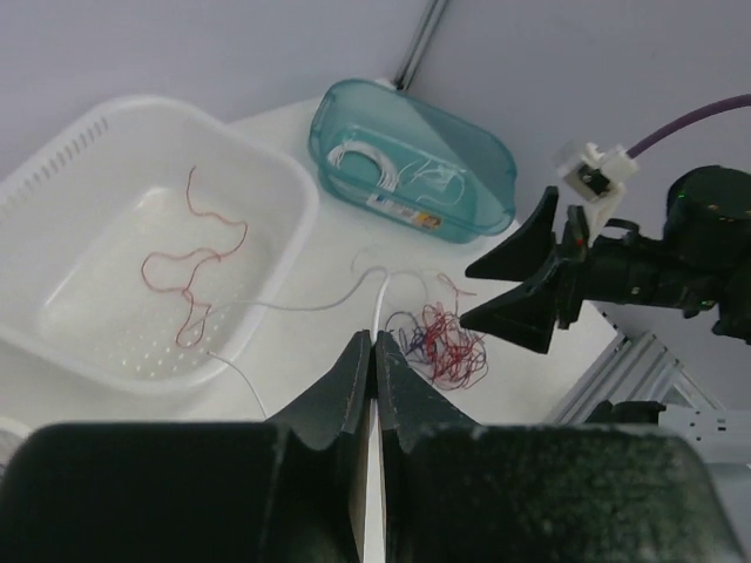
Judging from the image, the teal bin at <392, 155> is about 14.6 inches long.
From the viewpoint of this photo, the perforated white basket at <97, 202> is 22.8 inches away.
